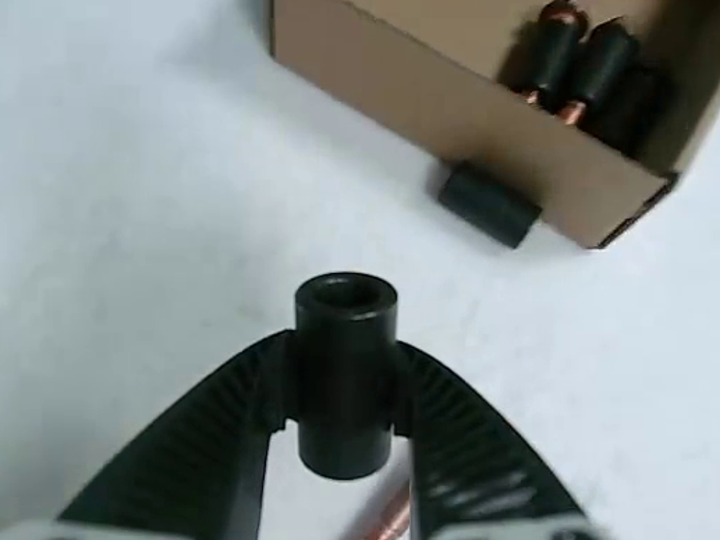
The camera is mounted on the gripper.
Guess how far the spot at pixel [408, 96] is from the lens. In cm, please. Return JSON. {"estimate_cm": 24.0}
What's the range from the camera to the spot at pixel [521, 192]? In cm, please. Return JSON. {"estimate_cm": 24.5}
Depth estimate for the spot at pixel [91, 95], please. In cm, please. Return JSON. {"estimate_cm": 25.0}
For the log: distance between the spot at pixel [628, 139] and the spot at pixel [91, 95]? In cm, please. Return JSON. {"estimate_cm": 21.8}
Determine whether the spot at pixel [628, 139] is located at a distance greater than 48 centimeters from the camera. Return JSON. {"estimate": false}
The spot at pixel [305, 369] is how far from the camera? In cm, please. Return JSON. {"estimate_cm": 12.9}
